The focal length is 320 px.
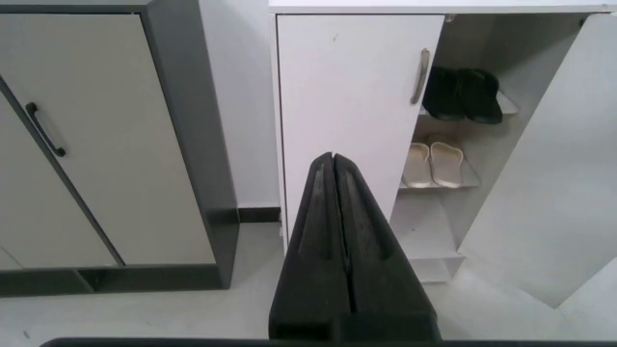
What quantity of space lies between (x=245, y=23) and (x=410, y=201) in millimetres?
661

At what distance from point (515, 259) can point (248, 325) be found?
0.684 m

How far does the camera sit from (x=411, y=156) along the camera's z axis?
77.6 cm

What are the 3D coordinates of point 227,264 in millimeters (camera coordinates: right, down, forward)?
(-222, 241, 872)

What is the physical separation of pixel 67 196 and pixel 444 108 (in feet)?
2.525

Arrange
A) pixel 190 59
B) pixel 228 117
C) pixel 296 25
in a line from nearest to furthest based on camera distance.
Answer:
1. pixel 296 25
2. pixel 190 59
3. pixel 228 117

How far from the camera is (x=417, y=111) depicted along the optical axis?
1.736 feet

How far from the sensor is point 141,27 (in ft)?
1.422

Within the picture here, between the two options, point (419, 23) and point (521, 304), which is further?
point (521, 304)

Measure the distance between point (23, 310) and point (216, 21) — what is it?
0.914 meters

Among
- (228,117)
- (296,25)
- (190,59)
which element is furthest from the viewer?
(228,117)

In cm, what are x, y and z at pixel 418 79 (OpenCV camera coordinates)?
(17.5, -15.4, 49.3)

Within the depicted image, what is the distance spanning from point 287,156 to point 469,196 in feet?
1.610

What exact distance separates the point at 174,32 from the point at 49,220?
496 millimetres

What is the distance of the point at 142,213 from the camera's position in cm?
67.3

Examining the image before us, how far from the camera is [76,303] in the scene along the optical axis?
862 millimetres

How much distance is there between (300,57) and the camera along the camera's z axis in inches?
18.08

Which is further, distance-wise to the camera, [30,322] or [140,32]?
[30,322]

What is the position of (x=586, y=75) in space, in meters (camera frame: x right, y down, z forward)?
(0.442, -0.161, 0.494)

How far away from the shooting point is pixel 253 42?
27.12 inches

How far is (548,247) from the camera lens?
671 millimetres

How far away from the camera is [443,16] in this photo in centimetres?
43.5

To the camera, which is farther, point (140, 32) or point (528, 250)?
point (528, 250)
